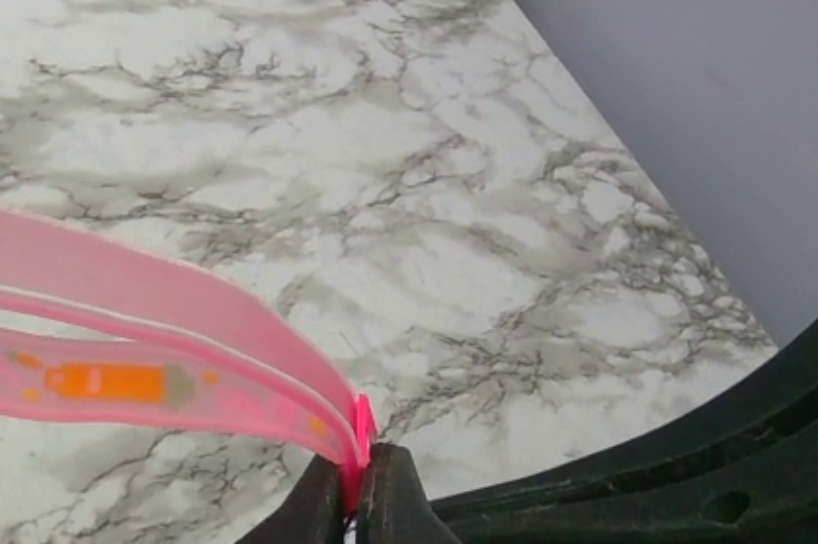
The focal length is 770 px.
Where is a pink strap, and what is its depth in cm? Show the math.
Pixel: (202, 357)
Edge pixels: (82, 420), (127, 248)
Size in pixels = √((127 - 82)² + (420 - 248)²) = 178 px
Real size ≈ 2.7 cm
Distance from the camera = focal length × real size / size in pixels = 770 × 2.7 / 178 = 11.7 cm
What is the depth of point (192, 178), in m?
0.481
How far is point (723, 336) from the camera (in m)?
0.601
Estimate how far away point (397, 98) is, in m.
0.599
